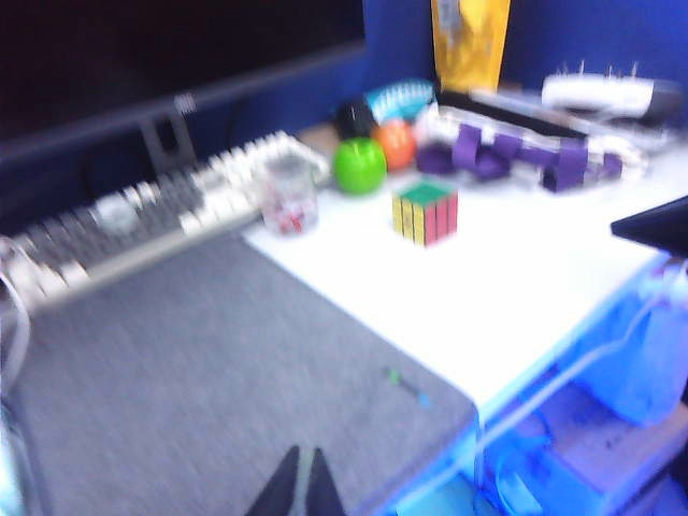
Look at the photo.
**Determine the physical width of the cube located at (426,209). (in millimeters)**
Somewhere near 78 millimeters.

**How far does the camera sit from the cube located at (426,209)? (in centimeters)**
56 centimeters.

